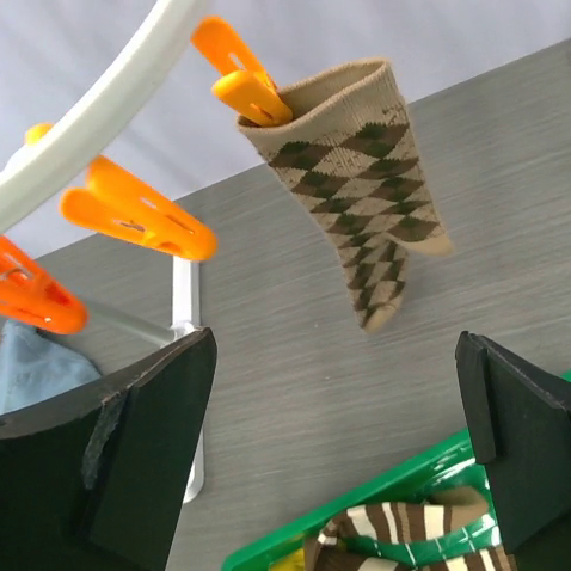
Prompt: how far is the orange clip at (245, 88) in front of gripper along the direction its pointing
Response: Approx. 0.089 m.

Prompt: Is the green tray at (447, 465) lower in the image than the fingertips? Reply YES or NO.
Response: YES.

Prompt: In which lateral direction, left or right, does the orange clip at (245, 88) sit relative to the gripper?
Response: Left, that's it.

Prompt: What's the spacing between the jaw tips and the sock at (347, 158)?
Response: Estimated at 0.116 m.

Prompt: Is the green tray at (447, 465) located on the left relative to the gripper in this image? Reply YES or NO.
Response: NO

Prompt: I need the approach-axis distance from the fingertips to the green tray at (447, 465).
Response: 0.058 m along the approach axis.

